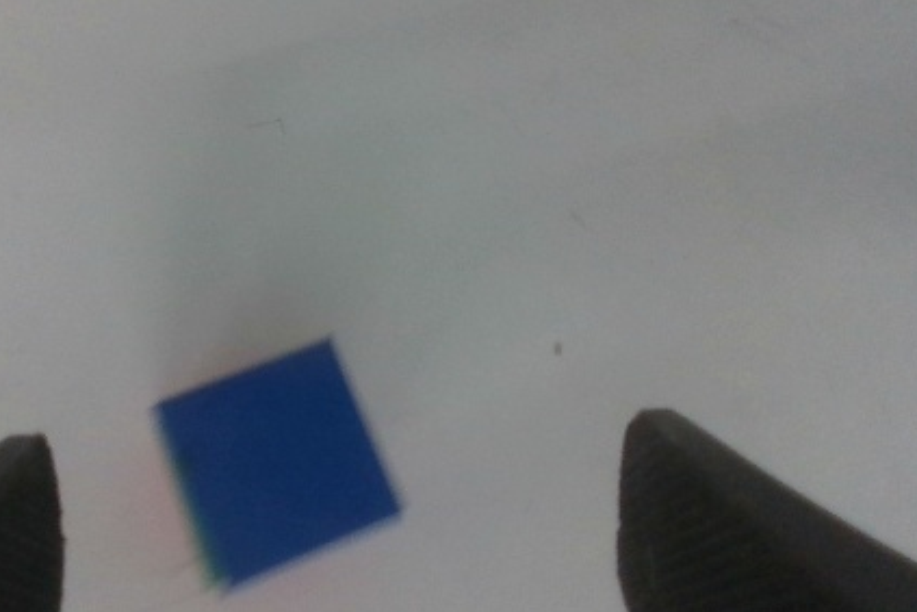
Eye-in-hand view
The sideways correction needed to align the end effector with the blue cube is 1.6 cm left.
